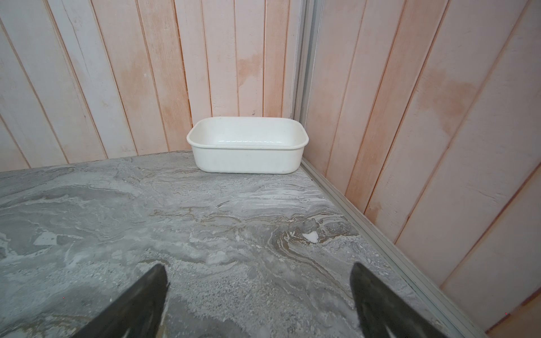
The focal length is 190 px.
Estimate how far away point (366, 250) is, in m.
0.251
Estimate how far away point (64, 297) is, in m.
0.198
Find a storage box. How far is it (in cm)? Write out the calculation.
Location: (248, 159)
Edges: (188, 143), (305, 146)
Size in pixels = √((305 − 188)² + (146 − 143)²) = 117 px
True size ≈ 22.1 cm
Distance = focal length × true size / size in pixels = 190 × 22.1 / 117 = 35.9 cm
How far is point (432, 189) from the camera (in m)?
0.250
